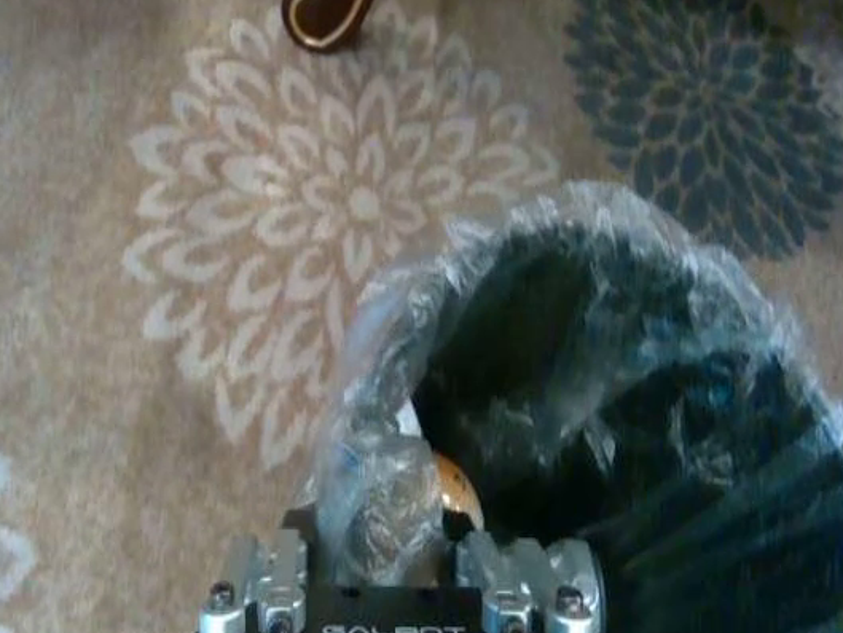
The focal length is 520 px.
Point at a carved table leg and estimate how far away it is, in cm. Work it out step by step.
Position in the image: (324, 7)
Opposite edges: (282, 10), (367, 10)
Span in the image = 367 - 282 = 85 px
True span ≈ 9.7 cm
Depth = focal length × true span / span in the image = 520 × 9.7 / 85 = 59.3 cm
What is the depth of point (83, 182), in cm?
51.0
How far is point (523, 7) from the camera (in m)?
0.680
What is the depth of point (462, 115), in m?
0.611
